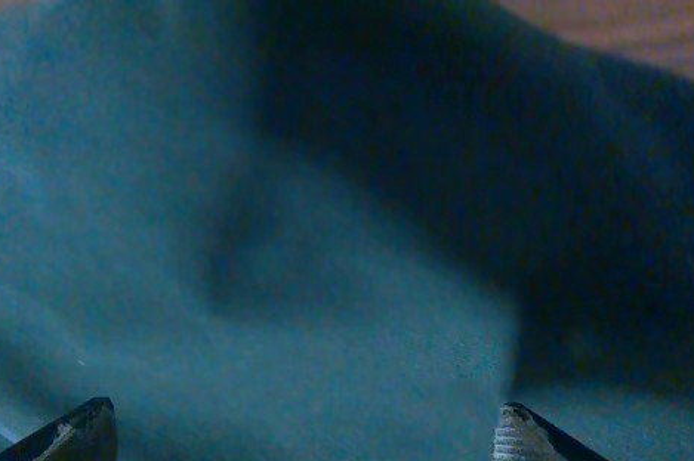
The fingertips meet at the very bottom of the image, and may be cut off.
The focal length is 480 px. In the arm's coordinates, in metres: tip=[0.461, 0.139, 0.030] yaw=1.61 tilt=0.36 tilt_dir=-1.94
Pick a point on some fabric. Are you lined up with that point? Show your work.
Fabric: pixel (289, 340)
Going straight down, the gripper lands at: (343, 370)
Error right in the image ≈ -0.015 m
Error up in the image ≈ 0.007 m
Image right, in the arm's axes = (cos(yaw), sin(yaw)) = (cos(1.61), sin(1.61)) = (-0.039, 0.999)
Image up, in the arm's axes = (-sin(yaw), cos(yaw)) = (-0.999, -0.039)
Move = error right × image right + error up × image up = -0.015 × (-0.039, 0.999) + 0.007 × (-0.999, -0.039) = (-0.006, -0.015) m
New position = tip + move = (0.461, 0.139) + (-0.006, -0.015) = (0.455, 0.124) m
Length of the move = √((-0.006)² + (-0.015)²) = 0.016 m
Lined up (within 0.02 m)? 0.016 < 0.02, so yes
